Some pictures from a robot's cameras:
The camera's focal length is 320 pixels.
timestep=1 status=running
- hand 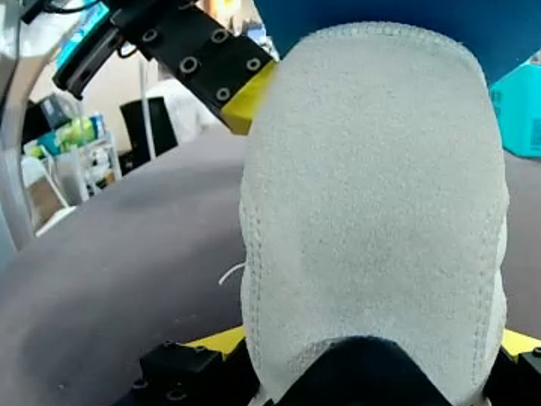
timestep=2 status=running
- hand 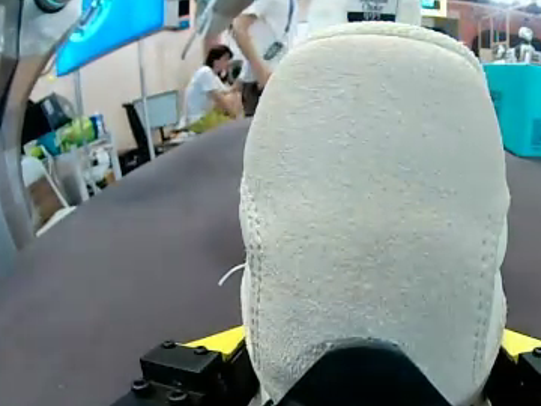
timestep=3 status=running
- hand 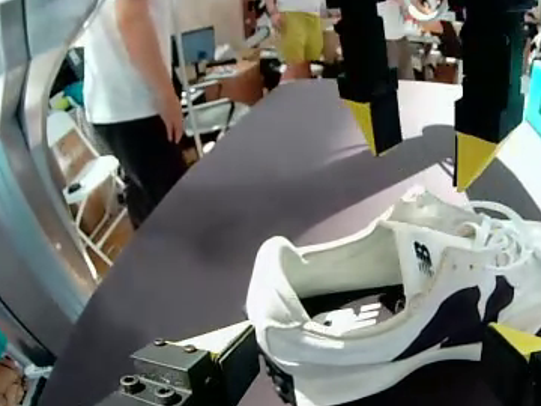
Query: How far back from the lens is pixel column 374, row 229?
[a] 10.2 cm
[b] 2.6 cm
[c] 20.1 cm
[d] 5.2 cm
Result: [c]
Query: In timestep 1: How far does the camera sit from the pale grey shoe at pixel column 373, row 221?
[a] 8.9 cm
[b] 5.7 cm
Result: [b]
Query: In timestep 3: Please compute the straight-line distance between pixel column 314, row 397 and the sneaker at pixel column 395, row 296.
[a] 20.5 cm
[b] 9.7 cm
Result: [b]
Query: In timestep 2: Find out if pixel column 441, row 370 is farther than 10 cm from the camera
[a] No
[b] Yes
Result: [a]
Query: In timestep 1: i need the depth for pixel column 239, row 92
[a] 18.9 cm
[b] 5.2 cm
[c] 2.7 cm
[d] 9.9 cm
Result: [d]
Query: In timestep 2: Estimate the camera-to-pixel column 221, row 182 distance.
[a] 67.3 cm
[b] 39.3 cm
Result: [b]
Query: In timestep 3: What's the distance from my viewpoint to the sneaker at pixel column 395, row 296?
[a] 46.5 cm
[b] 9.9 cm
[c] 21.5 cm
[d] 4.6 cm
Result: [c]
